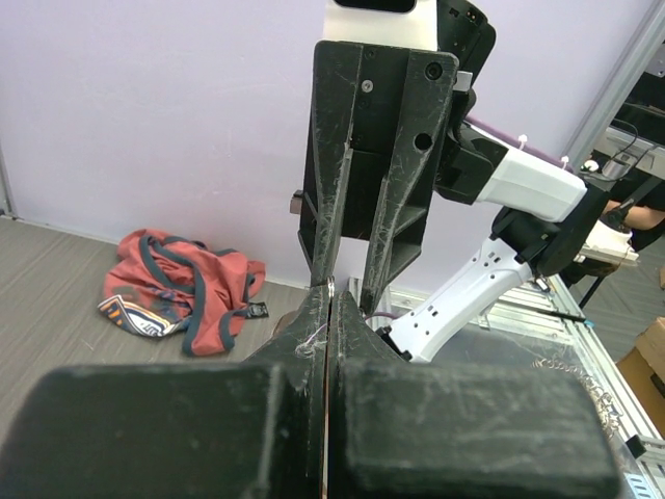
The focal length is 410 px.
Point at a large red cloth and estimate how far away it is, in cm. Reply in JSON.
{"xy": [169, 285], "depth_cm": 68.0}
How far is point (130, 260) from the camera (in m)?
0.69
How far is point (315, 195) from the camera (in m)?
0.21
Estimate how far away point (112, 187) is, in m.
0.79
